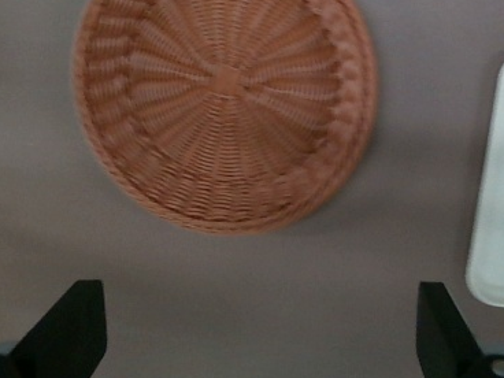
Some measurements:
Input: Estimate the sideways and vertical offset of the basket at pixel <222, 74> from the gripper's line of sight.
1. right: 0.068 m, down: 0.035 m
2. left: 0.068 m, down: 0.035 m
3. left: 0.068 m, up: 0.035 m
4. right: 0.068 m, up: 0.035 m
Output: 3
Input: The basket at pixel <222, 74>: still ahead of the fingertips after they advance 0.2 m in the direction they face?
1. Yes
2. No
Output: 1
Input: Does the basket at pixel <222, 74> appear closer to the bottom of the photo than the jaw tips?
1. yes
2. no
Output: 2
